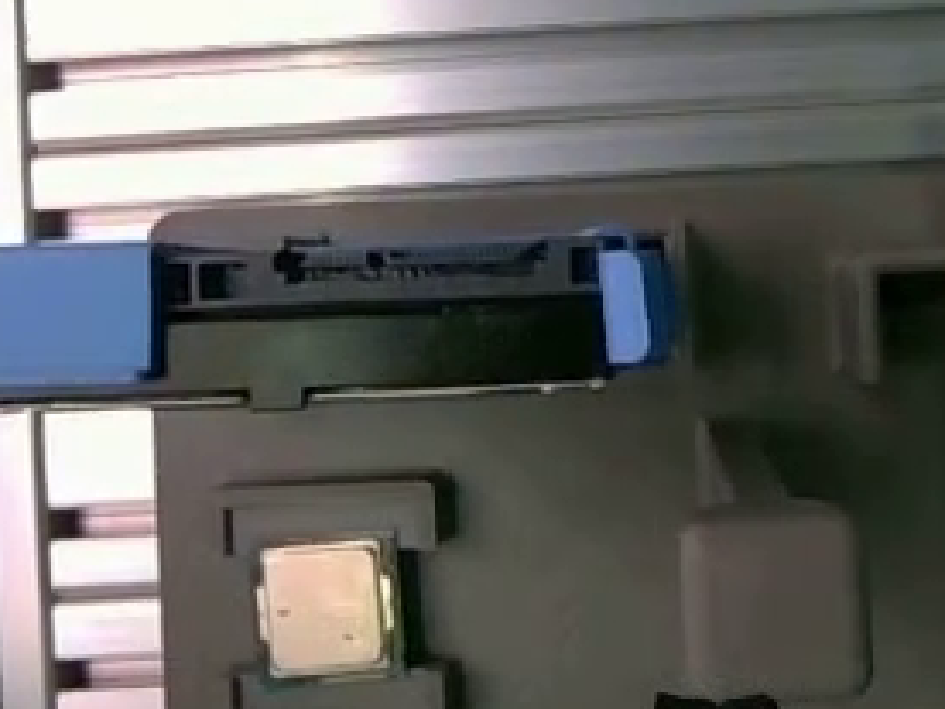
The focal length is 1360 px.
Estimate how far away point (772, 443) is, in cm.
34.9
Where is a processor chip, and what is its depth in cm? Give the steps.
Position in the image: (323, 587)
Opposite edges: (323, 544), (332, 677)
Size in the image = sqrt((332 - 323)^2 + (677 - 544)^2) = 133 px
Physical size: about 3.3 cm
Depth = focal length * physical size / size in the image = 1360 * 3.3 / 133 = 33.7 cm
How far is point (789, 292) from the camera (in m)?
0.350
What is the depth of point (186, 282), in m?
0.204
